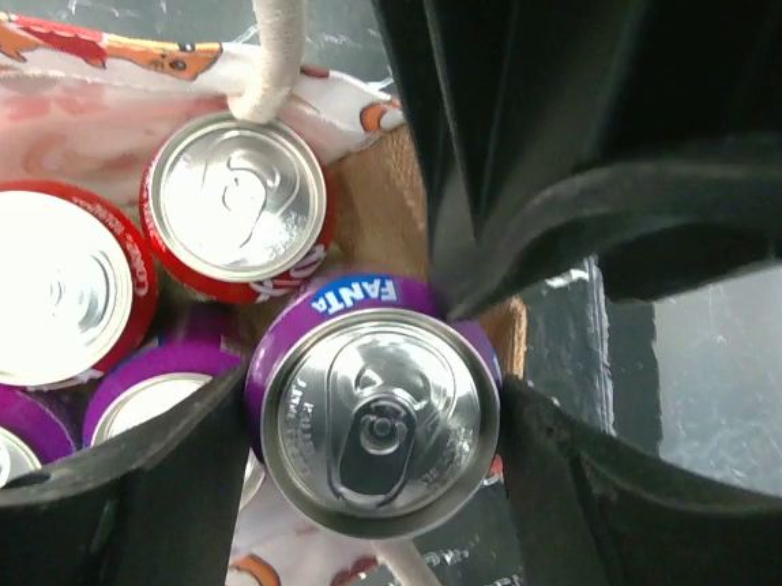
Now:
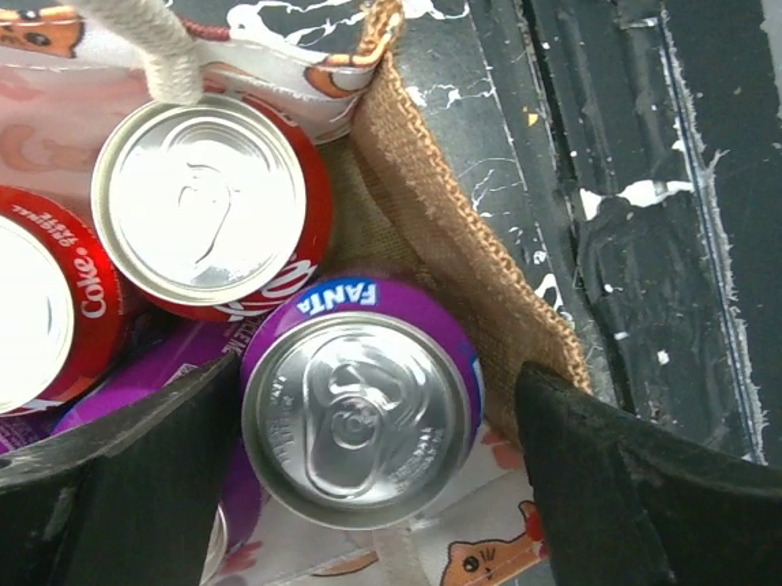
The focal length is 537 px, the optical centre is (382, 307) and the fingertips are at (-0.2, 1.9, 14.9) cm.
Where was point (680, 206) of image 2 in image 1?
[578, 290]
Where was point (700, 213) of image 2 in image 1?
[591, 297]
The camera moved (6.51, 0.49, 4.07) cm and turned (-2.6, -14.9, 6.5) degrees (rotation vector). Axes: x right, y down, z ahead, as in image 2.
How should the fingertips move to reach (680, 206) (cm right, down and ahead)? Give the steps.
Same point in image 1: (578, 290)
Lens distortion: small
Corrected for the turn = (578, 290) rotated by (2.6, 14.9, -6.5) degrees = (753, 227)
Disparity in x = 753 - 680 = 73 px
Pixels from centre = 753 - 382 = 371 px
Depth = (focal length * move right - pixels from centre * move ahead) / disparity = (537 * 6.51 - 371 * 4.07) / 73 = (3495.87 - 1509.97) / 73 = 1985.9 / 73 = 27.2 cm
Right of the camera: about 15.2 cm
Down from the camera: about -5.2 cm
From the fingertips = (right, down, depth) - fingertips = (15.2, -5.2, 27.2) - (-0.2, 1.9, 14.9) = (15.4, -7.1, 12.3) cm
Between the fingers? no
